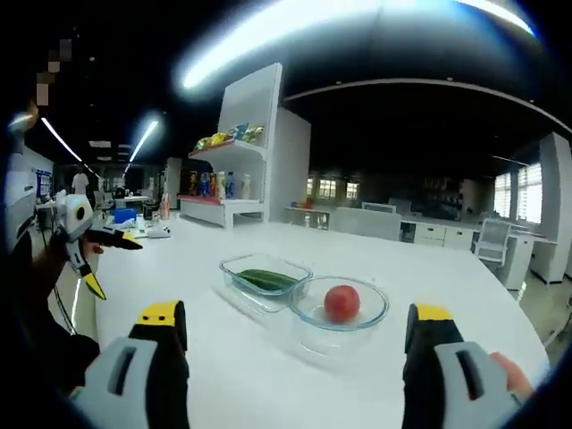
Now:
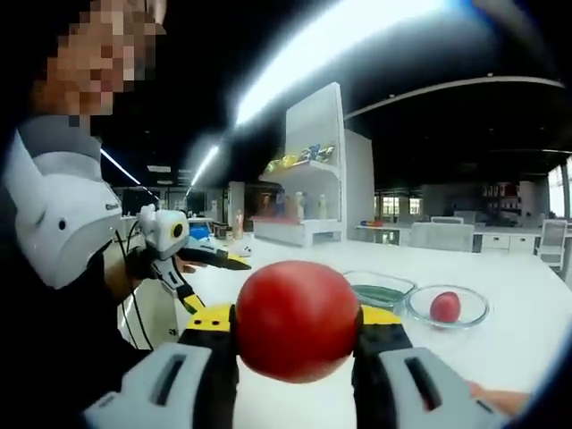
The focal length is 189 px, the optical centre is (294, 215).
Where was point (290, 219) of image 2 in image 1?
[213, 199]
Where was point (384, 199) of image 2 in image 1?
[321, 182]
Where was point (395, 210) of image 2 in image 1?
[331, 193]
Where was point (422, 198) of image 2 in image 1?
[359, 184]
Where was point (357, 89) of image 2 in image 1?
[302, 73]
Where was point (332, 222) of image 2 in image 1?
[253, 203]
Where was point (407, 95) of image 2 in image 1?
[355, 84]
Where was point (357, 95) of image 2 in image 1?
[303, 78]
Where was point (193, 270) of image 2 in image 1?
[102, 251]
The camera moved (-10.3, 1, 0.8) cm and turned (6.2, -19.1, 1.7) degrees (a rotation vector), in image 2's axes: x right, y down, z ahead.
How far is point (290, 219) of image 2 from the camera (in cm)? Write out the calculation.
Match in image 1: (213, 199)
Lens distortion: too large to triangulate
Depth ≈ 126.2 cm
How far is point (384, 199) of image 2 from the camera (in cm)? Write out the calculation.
Match in image 1: (321, 182)
Lens distortion: too large to triangulate
Depth ≈ 381.8 cm
